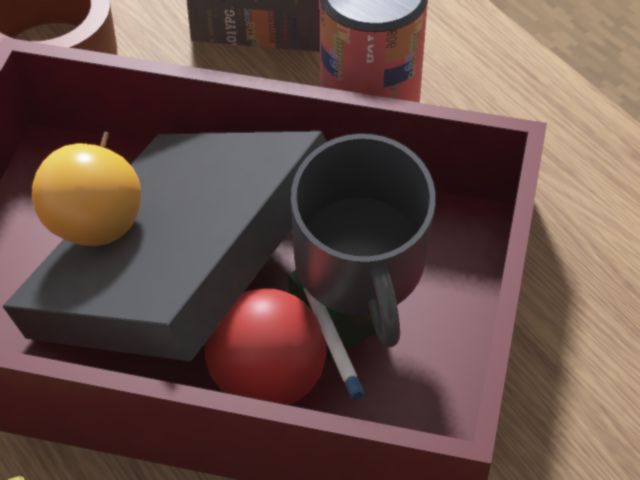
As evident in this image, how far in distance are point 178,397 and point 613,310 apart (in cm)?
30.2

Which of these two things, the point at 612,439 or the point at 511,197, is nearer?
the point at 612,439

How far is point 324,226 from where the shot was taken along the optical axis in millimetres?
795

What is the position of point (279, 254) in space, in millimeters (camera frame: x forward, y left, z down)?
(866, 27, 10)

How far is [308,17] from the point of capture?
97.2cm

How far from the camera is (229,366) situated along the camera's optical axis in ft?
2.440

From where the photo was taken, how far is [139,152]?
0.927 meters

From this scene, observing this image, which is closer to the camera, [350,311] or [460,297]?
[350,311]

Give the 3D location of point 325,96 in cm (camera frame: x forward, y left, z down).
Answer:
(86.0, -0.4, -9.6)

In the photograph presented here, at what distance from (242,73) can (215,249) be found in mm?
267

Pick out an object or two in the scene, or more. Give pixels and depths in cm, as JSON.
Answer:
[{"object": "box", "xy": [171, 248], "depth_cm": 77.3}, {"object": "mug", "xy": [366, 219], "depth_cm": 79.8}]

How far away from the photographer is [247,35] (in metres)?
0.994

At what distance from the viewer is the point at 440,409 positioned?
0.787 meters

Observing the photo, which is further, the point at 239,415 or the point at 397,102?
the point at 397,102

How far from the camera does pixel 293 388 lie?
74.9 cm

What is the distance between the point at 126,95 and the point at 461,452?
1.209ft

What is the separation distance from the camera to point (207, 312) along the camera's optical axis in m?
0.736

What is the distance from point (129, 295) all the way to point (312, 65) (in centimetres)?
30.9
